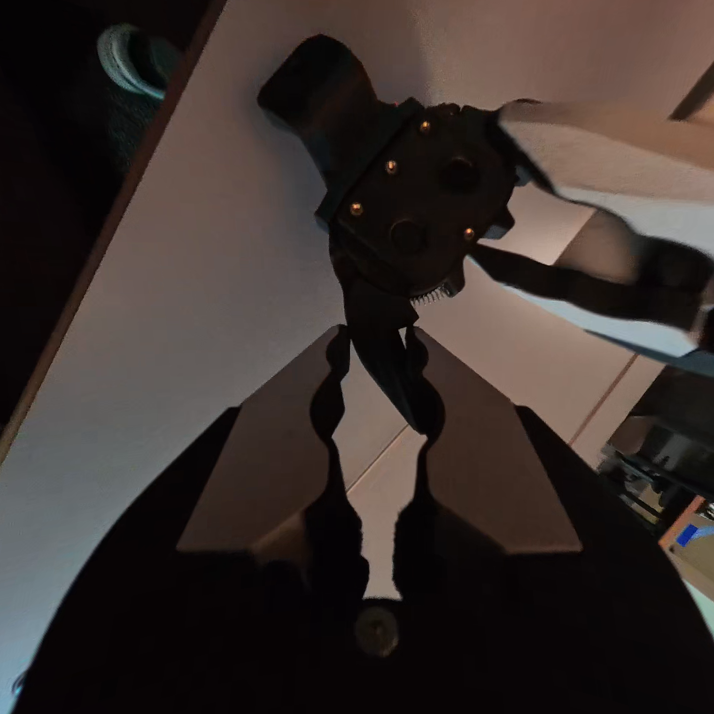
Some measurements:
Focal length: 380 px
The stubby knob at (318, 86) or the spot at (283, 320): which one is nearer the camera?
the stubby knob at (318, 86)
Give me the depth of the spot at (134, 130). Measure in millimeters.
152 mm
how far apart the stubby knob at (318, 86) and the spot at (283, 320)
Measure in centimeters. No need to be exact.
11 cm
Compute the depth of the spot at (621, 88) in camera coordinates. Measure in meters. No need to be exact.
0.25 m
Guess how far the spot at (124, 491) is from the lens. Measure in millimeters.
197 mm
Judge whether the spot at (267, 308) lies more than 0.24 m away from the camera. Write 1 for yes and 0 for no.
0
